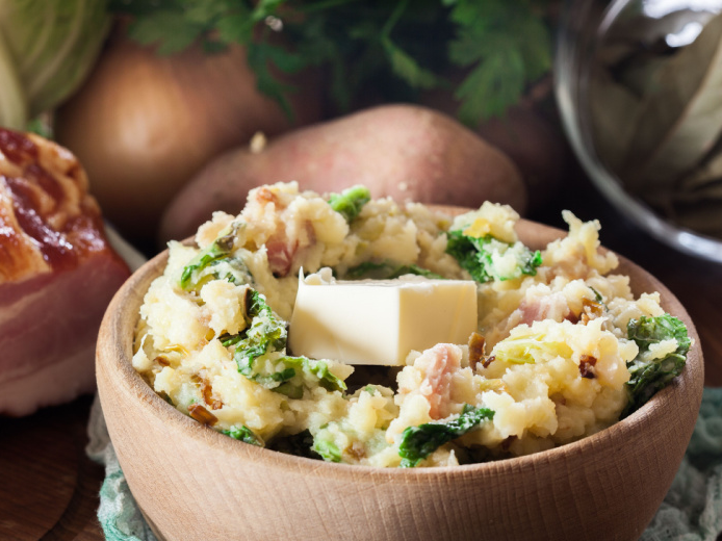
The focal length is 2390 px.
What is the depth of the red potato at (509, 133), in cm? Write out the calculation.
Edges: (437, 88), (548, 204)
Physical span: about 5.2 cm
Apparent span = sqrt((548 - 437)^2 + (204 - 88)^2) = 161 px
Distance from the camera = focal length * physical span / apparent span = 2390 * 5.2 / 161 = 77.2 cm
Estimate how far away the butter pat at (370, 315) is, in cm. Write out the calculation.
Edges: (292, 313), (477, 327)
Physical span: about 4.6 cm
Apparent span = sqrt((477 - 292)^2 + (327 - 313)^2) = 186 px
Distance from the camera = focal length * physical span / apparent span = 2390 * 4.6 / 186 = 59.1 cm
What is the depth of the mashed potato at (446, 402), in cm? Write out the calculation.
Edges: (142, 298), (681, 364)
Physical span: about 13.3 cm
Apparent span = sqrt((681 - 142)^2 + (364 - 298)^2) = 543 px
Distance from the camera = focal length * physical span / apparent span = 2390 * 13.3 / 543 = 58.5 cm
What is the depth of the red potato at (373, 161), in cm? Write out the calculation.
Edges: (165, 211), (524, 183)
Physical span: about 11.0 cm
Apparent span = sqrt((524 - 165)^2 + (211 - 183)^2) = 360 px
Distance from the camera = focal length * physical span / apparent span = 2390 * 11.0 / 360 = 73.0 cm
